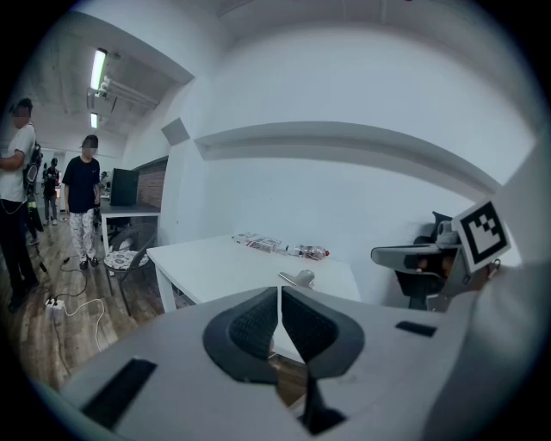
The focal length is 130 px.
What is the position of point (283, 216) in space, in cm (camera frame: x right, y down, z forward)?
(4.5, -2.4, 81.3)

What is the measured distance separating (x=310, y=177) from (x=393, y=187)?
488 mm

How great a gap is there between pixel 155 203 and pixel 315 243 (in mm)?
2335

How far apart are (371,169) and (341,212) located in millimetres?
305

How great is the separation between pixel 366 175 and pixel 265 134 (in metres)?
0.683

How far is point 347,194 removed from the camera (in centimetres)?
66.7

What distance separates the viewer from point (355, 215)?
655 mm

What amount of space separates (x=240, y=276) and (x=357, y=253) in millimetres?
635

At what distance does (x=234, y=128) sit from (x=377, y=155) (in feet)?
2.962

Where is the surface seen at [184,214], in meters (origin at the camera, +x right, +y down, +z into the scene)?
(-0.805, -0.056, 1.002)

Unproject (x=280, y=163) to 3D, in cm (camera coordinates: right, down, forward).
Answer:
(2.4, -37.2, 80.2)

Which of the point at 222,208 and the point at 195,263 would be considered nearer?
the point at 195,263

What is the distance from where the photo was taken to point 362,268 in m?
0.649

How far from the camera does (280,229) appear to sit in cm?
82.7

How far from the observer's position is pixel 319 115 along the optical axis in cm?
54.7

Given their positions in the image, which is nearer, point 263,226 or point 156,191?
point 263,226

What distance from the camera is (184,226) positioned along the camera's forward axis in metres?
1.020

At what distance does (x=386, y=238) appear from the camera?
0.595 meters

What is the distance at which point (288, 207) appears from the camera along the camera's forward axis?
797mm

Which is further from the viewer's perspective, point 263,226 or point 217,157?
point 217,157

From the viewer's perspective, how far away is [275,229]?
83.7 cm

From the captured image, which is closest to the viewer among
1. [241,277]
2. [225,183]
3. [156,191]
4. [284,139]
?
[241,277]

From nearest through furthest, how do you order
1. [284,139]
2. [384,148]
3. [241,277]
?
[241,277], [384,148], [284,139]
